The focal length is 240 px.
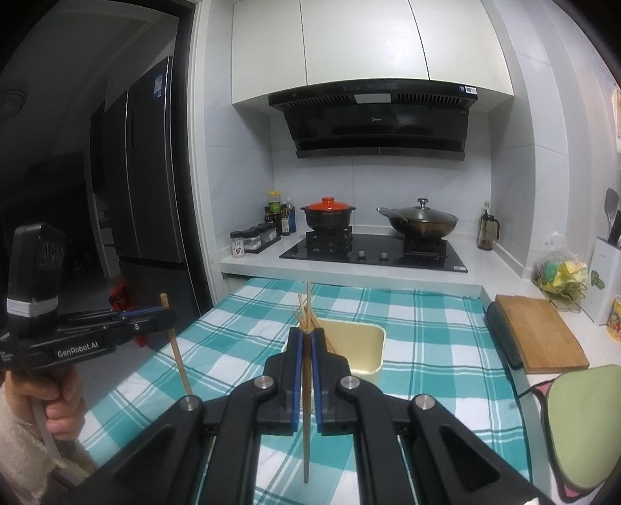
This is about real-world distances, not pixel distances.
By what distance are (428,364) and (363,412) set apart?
49.7 centimetres

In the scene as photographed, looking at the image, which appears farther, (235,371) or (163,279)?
(163,279)

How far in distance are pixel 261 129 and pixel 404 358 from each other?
128.7 centimetres

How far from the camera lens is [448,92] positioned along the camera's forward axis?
669mm

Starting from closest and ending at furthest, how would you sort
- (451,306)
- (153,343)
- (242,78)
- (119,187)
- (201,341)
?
1. (201,341)
2. (451,306)
3. (242,78)
4. (119,187)
5. (153,343)

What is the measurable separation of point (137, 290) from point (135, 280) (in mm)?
78

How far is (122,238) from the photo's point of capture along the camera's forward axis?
3.952 feet

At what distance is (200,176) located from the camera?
844mm

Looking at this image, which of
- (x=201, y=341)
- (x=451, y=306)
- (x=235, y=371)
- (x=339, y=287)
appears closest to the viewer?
(x=235, y=371)

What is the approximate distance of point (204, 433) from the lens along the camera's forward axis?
2.09 inches

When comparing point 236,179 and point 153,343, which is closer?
point 236,179

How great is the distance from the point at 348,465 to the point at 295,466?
3.18 inches

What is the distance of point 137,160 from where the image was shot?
950 millimetres

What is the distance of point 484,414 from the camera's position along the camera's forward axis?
0.924 feet

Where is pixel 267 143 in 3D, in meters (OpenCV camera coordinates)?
(-0.245, -0.638, 1.304)

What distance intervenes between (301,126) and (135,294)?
1484 millimetres

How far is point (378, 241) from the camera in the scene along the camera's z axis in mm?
1145

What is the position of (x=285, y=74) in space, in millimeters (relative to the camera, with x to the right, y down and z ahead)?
(-102, -777, 838)

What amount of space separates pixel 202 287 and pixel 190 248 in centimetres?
18.1

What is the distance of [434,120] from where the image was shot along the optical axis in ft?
2.862

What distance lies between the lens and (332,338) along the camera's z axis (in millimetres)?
449

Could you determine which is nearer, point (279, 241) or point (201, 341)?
point (201, 341)

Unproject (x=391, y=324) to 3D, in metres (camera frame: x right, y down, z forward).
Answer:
(0.219, 0.190, 0.605)
